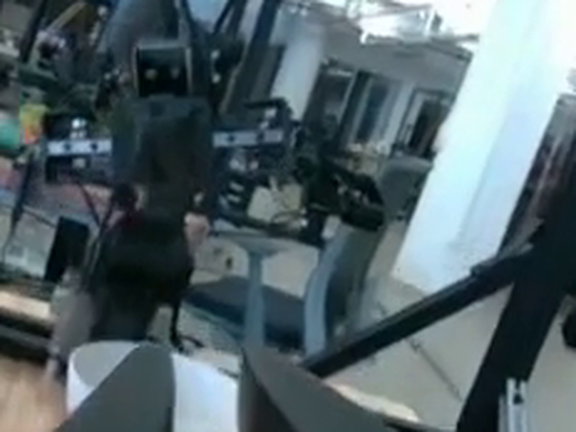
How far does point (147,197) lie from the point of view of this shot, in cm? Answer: The distance between the lens and point (147,197) is 61.5 centimetres.
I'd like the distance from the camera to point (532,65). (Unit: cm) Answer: The camera is separated from point (532,65) by 448.7 centimetres.
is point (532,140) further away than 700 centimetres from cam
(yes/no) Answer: No
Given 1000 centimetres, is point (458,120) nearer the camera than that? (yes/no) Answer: Yes
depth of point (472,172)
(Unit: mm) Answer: The distance between the lens and point (472,172) is 4529 millimetres.
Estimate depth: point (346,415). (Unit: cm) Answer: The depth of point (346,415) is 8.4 centimetres.
